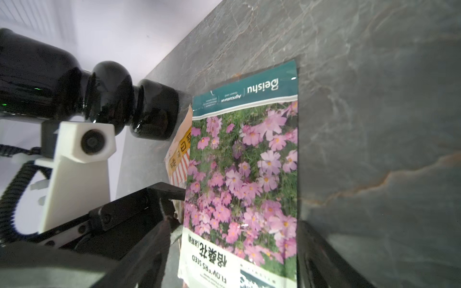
1. which direction should the robot hand go, and how much, to face the pink-flower seed packet at column 249, row 174 straight on
(in m)
Right: 0.013 meters / up: 0.010 meters
2. Compared with the jaws, is the beige shopfront packet at column 178, row 159 on the left or the right?
Left
3. How much approach distance remains between the fingertips and the pink-flower seed packet at column 249, row 174, in m?
Approx. 0.039 meters
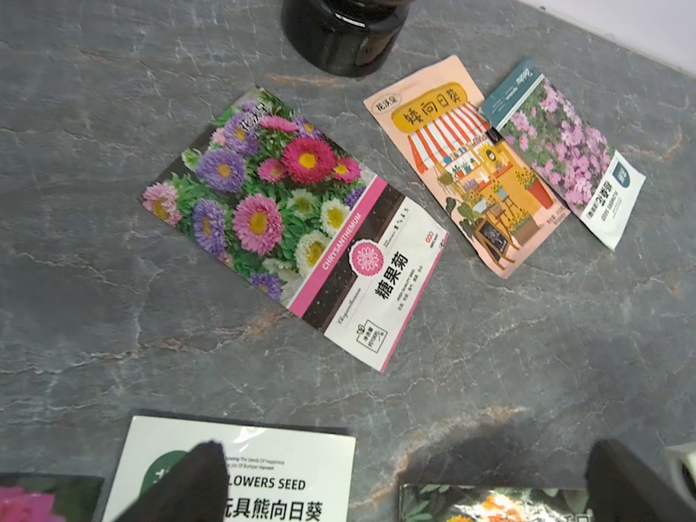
4. Compared with the jaws, is the lilac-flowered packet at column 566, row 152 on the left or the right?
Right
5. How much approach distance remains between the fingertips and the mixed pink chrysanthemum packet at column 295, row 222, in m?
Approx. 0.185 meters
